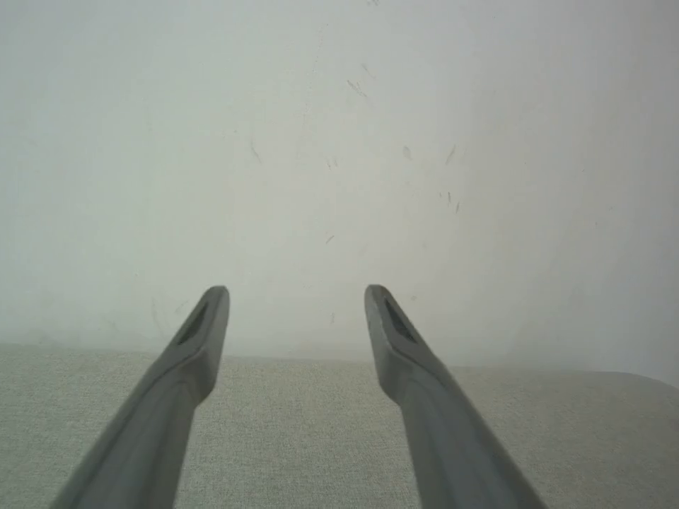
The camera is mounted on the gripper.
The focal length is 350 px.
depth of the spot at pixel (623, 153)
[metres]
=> 0.542 metres.
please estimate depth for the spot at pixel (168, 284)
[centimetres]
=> 46.1 centimetres.
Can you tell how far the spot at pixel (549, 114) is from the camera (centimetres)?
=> 49.5 centimetres.
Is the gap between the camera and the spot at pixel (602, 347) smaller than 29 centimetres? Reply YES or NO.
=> NO.
